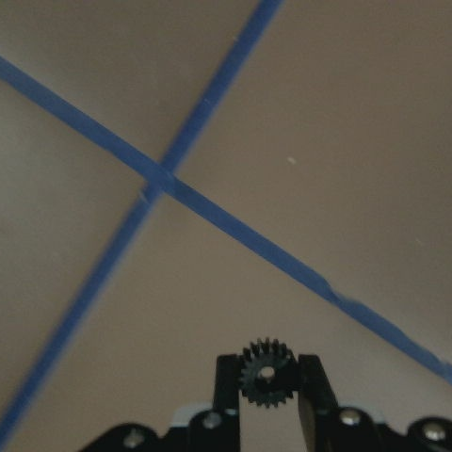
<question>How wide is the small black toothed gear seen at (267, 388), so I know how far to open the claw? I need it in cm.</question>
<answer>1.9 centimeters or so.</answer>
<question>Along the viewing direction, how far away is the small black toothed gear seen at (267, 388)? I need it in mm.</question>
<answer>The depth is 148 millimeters.</answer>
